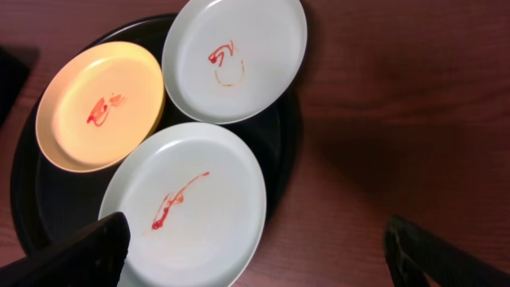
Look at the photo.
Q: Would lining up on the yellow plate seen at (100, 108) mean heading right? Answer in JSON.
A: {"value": false}
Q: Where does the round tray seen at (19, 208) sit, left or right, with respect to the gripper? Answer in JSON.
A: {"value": "left"}
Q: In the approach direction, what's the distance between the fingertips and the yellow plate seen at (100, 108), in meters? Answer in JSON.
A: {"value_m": 0.263}
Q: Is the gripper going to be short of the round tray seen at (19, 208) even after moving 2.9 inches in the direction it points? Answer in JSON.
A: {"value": true}
